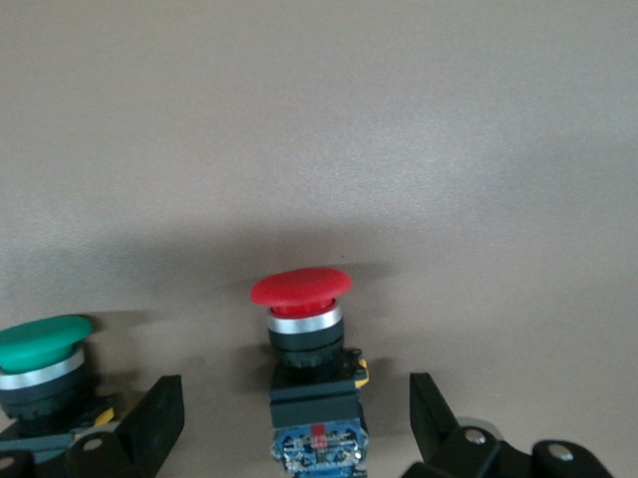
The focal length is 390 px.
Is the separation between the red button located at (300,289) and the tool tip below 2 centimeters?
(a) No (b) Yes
a

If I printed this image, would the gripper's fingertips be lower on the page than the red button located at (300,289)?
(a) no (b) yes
b

